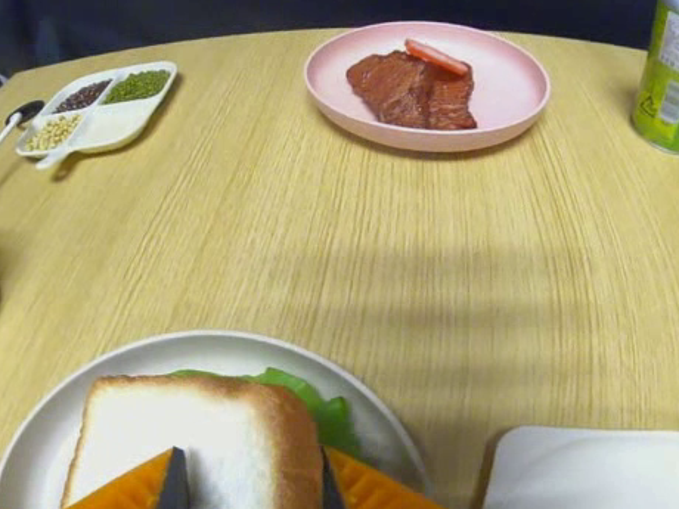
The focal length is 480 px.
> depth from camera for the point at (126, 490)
106 mm.
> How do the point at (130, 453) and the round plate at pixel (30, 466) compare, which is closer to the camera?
The point at (130, 453).
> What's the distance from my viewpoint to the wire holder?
Can't see any wire holder.
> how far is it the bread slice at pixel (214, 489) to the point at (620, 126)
395 mm.
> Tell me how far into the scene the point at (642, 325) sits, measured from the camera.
229 mm.
